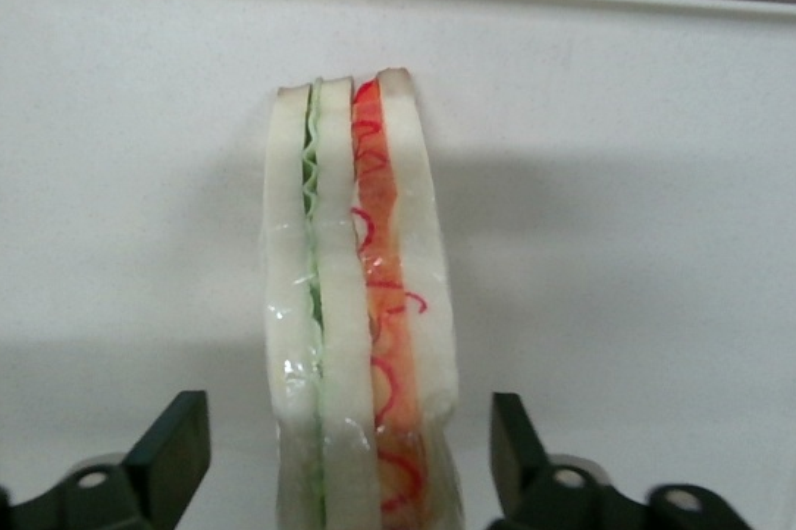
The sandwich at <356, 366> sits 3 cm from the gripper's fingertips.
